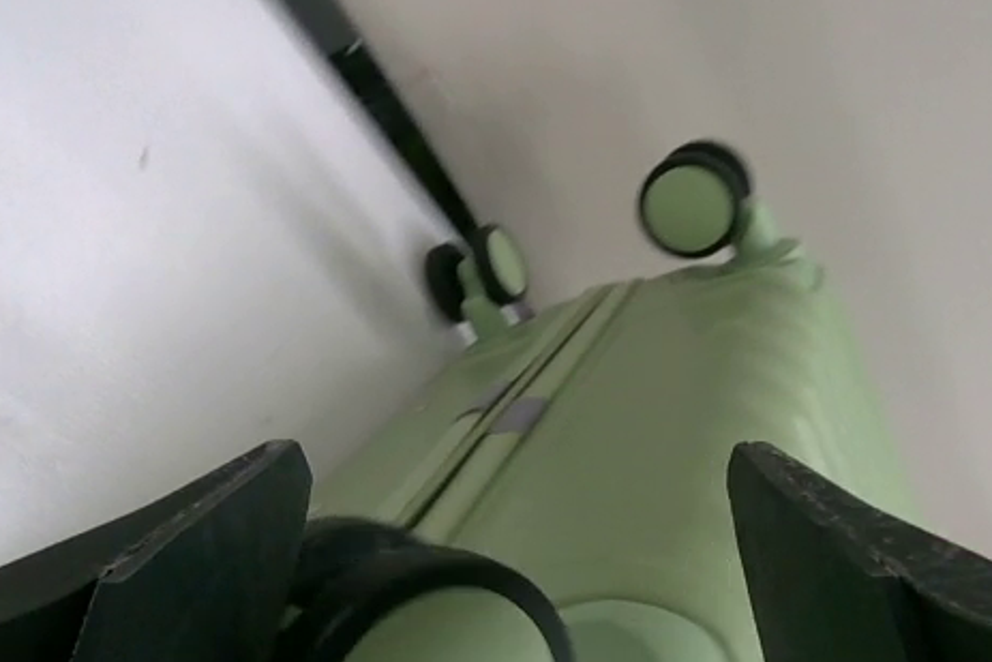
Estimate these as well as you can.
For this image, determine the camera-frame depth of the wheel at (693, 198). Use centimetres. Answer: I'd estimate 43.6 cm.
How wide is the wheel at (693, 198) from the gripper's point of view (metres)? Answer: 0.051 m wide.
